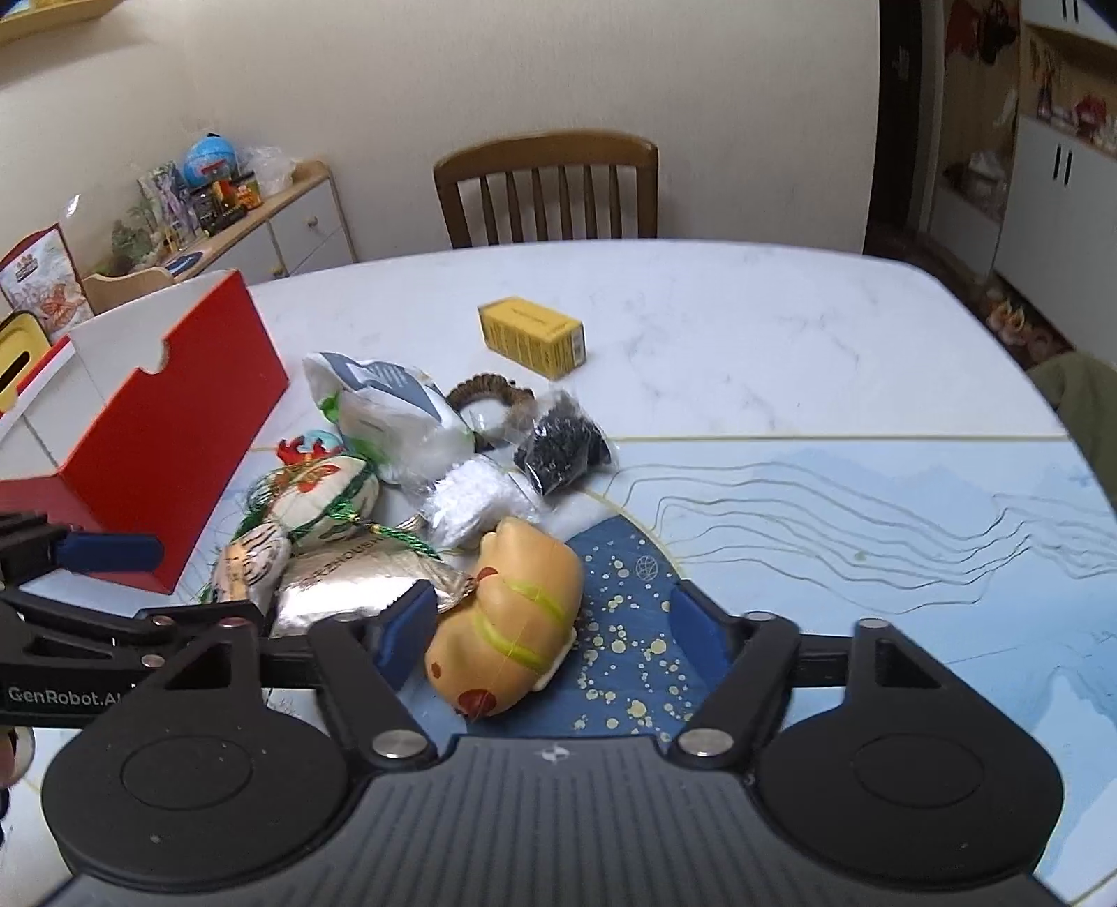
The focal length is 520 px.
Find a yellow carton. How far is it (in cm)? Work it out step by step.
Pixel: (533, 335)
Edges: (517, 362), (546, 306)
Size in pixels = √((546 − 517)² + (362 − 306)²) = 63 px
True size ≈ 4.3 cm
Depth = focal length × true size / size in pixels = 520 × 4.3 / 63 = 35.5 cm
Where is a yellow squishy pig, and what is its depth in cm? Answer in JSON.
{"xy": [514, 628], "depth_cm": 17.3}
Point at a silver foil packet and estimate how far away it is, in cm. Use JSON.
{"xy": [348, 580], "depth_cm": 18.9}
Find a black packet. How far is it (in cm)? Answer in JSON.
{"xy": [561, 440], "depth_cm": 26.0}
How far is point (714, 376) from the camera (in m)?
0.324
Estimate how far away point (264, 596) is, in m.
0.190
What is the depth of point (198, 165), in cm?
83.9
